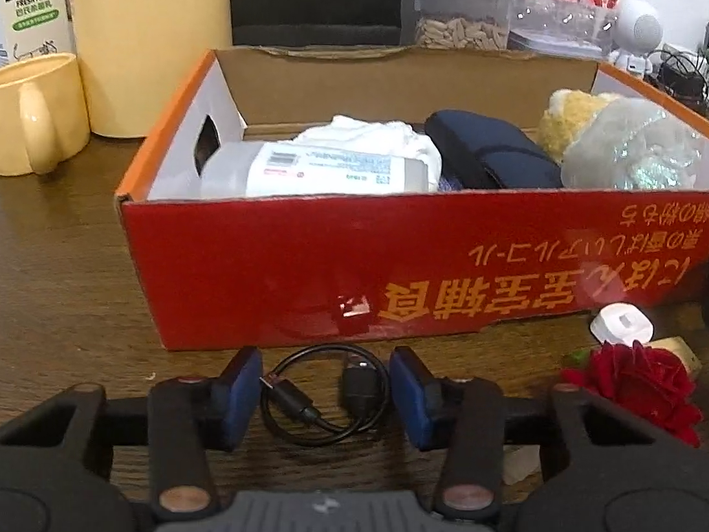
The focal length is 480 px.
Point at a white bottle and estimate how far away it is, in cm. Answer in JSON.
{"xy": [242, 169], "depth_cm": 17.3}
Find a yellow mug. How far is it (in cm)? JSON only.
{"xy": [31, 109], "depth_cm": 27.7}
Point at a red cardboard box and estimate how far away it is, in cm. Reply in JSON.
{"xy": [261, 272], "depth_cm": 16.3}
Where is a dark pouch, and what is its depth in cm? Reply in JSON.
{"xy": [487, 152], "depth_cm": 23.8}
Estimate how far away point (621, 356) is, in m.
0.14
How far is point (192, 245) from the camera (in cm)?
15.4
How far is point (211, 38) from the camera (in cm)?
36.5
